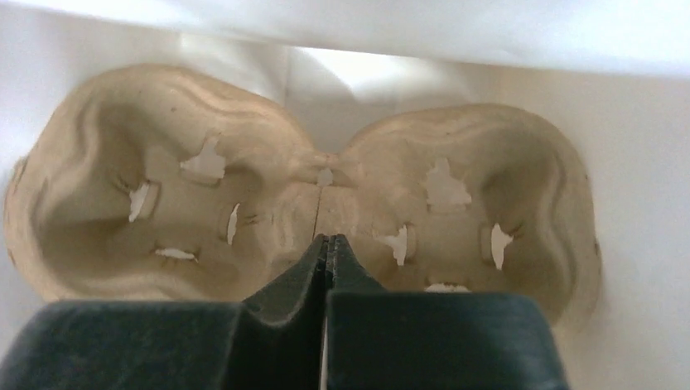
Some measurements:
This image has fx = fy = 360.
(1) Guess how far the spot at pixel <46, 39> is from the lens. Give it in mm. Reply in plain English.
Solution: The camera sees the spot at pixel <46, 39> at a depth of 180 millimeters.
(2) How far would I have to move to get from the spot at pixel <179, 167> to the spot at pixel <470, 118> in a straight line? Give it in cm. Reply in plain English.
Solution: The spot at pixel <179, 167> and the spot at pixel <470, 118> sit about 13.8 centimeters from each other.
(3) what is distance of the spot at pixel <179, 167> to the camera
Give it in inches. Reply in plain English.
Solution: The camera is separated from the spot at pixel <179, 167> by 6.8 inches.
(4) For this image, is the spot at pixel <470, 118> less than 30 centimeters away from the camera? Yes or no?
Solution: Yes.
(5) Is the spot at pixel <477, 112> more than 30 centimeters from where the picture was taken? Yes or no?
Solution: No.
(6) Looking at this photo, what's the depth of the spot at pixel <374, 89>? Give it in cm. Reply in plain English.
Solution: The distance between the lens and the spot at pixel <374, 89> is 18.7 centimeters.
